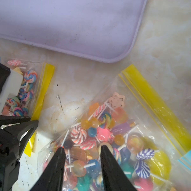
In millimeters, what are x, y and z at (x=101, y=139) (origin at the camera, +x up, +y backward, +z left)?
(-65, -173, -8)

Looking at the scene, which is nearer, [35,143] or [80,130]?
[80,130]

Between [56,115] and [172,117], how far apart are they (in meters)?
0.186

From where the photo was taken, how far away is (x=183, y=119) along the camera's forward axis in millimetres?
167

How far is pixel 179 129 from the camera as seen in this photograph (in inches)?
6.58

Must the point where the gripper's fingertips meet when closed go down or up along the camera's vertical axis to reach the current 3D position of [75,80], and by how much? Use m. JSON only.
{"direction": "up", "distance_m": 0.074}

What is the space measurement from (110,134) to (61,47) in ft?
0.550

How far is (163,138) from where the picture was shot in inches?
6.73

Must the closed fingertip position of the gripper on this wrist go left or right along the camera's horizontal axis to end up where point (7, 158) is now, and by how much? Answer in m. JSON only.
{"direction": "left", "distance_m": 0.084}

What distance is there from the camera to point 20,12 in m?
0.208

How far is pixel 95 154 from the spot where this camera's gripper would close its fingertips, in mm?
83

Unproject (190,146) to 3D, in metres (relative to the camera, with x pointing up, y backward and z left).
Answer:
(-0.065, -0.164, -0.127)

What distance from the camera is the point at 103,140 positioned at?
6.80 inches

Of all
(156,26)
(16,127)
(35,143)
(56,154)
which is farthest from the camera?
(35,143)

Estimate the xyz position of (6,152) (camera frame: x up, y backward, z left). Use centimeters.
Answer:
(-6.2, -11.4, 10.3)

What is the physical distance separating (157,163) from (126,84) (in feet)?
0.382

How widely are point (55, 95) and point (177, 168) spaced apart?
0.708 ft

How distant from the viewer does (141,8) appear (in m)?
0.173

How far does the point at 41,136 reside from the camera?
0.669 feet

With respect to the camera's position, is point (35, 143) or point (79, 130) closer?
point (79, 130)

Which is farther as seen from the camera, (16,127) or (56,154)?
(16,127)

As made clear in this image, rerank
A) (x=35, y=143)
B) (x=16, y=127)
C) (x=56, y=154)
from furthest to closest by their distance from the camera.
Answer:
1. (x=35, y=143)
2. (x=16, y=127)
3. (x=56, y=154)

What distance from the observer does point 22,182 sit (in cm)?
21.1

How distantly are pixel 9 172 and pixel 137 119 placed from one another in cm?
17.9

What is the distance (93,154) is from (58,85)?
12.5cm

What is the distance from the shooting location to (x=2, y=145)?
0.373ft

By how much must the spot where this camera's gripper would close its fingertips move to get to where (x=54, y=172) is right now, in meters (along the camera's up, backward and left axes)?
(0.003, 0.031, 0.015)
